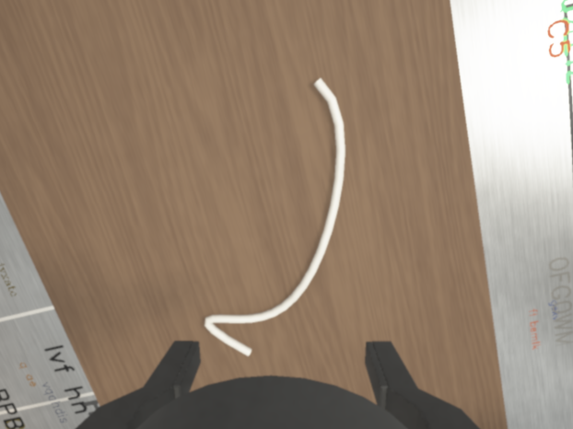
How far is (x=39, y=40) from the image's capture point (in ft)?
0.762

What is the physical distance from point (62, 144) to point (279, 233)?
0.161 metres

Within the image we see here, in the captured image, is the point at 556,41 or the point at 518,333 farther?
the point at 518,333

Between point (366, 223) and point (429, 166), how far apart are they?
0.189ft

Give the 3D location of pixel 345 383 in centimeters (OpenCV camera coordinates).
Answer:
(4.8, 13.6, 29.2)

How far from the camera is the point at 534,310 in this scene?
0.273 m

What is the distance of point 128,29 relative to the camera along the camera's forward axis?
0.229 meters

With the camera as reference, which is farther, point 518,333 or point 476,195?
point 518,333

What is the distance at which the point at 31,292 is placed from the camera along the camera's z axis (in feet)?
0.912

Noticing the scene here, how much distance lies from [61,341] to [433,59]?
0.341 m

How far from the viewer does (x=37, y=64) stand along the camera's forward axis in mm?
236

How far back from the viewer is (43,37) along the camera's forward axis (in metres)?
0.232

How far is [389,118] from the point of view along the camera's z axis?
9.44 inches

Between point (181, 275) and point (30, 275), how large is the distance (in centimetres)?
11.4

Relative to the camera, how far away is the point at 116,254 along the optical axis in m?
0.268

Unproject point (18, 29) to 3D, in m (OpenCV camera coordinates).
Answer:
(-0.169, -0.117, 0.231)

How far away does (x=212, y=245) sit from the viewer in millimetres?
265

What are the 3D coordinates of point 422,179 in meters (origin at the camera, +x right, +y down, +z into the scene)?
(0.094, -0.024, 0.250)

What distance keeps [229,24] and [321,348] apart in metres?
0.240

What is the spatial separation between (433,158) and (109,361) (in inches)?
11.45
